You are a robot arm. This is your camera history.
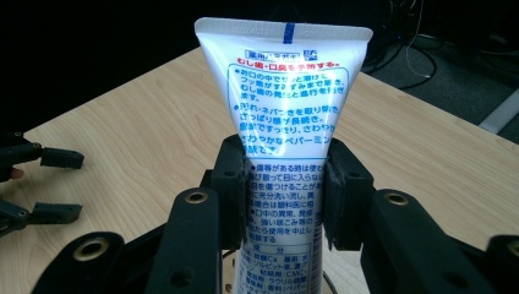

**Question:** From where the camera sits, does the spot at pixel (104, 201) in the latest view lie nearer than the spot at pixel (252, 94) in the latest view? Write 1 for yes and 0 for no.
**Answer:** 0

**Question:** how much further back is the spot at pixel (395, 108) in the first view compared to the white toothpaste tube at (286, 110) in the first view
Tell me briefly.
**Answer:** About 263mm.

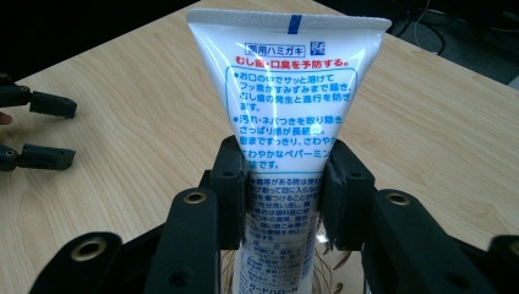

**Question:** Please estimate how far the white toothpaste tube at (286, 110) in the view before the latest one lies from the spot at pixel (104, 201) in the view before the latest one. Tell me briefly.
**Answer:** Close to 282mm.

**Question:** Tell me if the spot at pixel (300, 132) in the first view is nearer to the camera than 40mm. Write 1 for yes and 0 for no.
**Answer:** 0

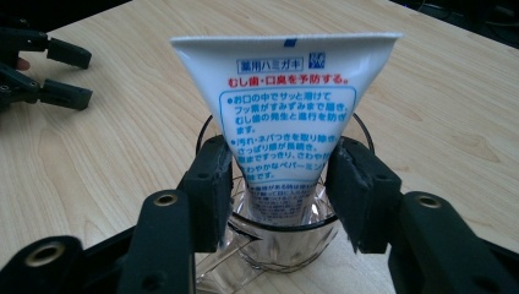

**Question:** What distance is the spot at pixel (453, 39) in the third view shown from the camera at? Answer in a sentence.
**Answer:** The camera is 321mm from the spot at pixel (453, 39) in the third view shown.

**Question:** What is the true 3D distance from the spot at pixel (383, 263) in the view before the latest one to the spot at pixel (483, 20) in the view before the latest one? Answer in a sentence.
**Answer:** I'd say 1753mm.

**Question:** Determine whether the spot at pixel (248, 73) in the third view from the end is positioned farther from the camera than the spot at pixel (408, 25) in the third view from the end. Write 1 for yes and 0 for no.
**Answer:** 0

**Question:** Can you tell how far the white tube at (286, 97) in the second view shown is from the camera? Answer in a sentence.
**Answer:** That's 81mm.

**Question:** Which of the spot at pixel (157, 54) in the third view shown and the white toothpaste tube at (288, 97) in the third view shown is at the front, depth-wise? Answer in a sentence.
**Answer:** Pretty sure it's the white toothpaste tube at (288, 97) in the third view shown.

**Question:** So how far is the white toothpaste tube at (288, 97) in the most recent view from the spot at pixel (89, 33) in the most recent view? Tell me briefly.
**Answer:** Best guess: 412mm.

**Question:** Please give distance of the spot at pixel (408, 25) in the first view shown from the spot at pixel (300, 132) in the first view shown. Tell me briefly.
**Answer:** 1763mm or so.

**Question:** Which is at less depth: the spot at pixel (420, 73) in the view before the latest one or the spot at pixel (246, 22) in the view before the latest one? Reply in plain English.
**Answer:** Going with the spot at pixel (246, 22) in the view before the latest one.

